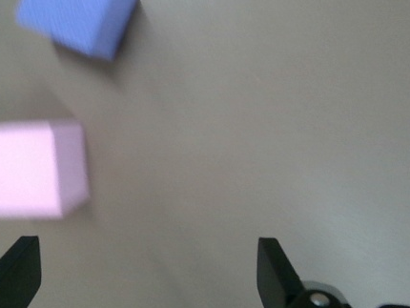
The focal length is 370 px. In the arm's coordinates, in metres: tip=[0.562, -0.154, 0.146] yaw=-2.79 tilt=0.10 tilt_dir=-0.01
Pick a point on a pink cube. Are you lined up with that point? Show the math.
Pink cube: at (31, 169)
Spot straight below the gripper: (176, 182)
Offset right in the picture ≈ -0.101 m
Offset up in the picture ≈ 0.022 m
Picture right, in the arm's axes = (cos(yaw), sin(yaw)) = (cos(-2.79), sin(-2.79)) = (-0.939, -0.344)
Picture up, in the arm's axes = (-sin(yaw), cos(yaw)) = (0.344, -0.939)
Move = offset right * picture right + offset up * picture up = -0.101 * (-0.939, -0.344) + 0.022 * (0.344, -0.939) = (0.102, 0.014) m
Goal = tip + move = (0.562, -0.154) + (0.102, 0.014) = (0.664, -0.140) m
Length of the move = sqrt(0.102^2 + 0.014^2) = 0.103 m
Lined up (within 0.02 m)? 0.103 >= 0.02, so no
